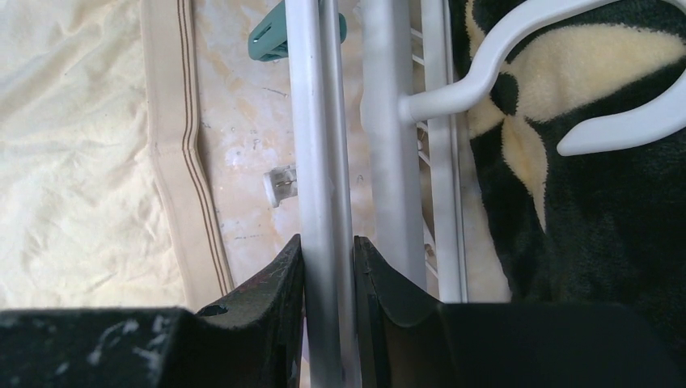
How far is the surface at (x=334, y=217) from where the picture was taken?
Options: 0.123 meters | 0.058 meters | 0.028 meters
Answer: 0.123 meters
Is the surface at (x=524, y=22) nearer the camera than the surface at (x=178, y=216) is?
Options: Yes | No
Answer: Yes
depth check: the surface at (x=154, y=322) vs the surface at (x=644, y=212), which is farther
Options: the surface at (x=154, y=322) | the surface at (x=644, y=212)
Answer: the surface at (x=644, y=212)
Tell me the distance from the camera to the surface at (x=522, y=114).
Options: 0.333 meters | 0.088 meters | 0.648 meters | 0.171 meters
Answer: 0.171 meters
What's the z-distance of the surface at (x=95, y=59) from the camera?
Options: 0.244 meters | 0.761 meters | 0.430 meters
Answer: 0.244 meters
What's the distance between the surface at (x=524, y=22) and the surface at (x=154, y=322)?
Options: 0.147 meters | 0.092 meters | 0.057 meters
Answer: 0.147 meters
